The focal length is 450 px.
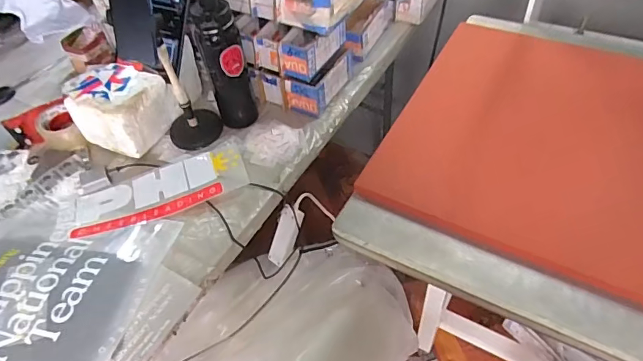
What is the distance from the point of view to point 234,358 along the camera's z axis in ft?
3.483

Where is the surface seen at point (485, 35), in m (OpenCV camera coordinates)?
(0.325, -0.287, 0.882)

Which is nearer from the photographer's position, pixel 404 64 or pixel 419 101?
pixel 419 101

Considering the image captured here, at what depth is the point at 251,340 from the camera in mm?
1088

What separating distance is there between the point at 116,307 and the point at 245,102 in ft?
1.535

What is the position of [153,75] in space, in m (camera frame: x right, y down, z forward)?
(-0.343, -0.214, 0.908)

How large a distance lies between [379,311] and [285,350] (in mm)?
274

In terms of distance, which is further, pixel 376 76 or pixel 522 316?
pixel 376 76

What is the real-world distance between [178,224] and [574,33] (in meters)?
0.967

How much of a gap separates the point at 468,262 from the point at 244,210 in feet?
1.348

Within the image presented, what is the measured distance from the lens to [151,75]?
907mm

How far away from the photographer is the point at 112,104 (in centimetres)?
85.6

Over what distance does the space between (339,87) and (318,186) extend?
2.964 ft

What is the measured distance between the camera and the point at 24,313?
679 millimetres

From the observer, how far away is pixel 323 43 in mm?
890

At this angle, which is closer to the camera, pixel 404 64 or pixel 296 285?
pixel 296 285

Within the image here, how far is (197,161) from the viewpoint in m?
0.895

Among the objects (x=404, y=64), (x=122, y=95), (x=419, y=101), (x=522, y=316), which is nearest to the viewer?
(x=522, y=316)

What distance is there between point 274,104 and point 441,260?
571 mm

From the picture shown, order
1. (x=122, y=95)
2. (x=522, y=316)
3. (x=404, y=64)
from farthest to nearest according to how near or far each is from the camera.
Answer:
1. (x=404, y=64)
2. (x=122, y=95)
3. (x=522, y=316)

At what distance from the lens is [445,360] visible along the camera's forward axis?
1373 mm

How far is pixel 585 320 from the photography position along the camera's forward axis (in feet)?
1.666

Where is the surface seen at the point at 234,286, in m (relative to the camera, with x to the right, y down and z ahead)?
(-0.221, 0.268, 1.129)
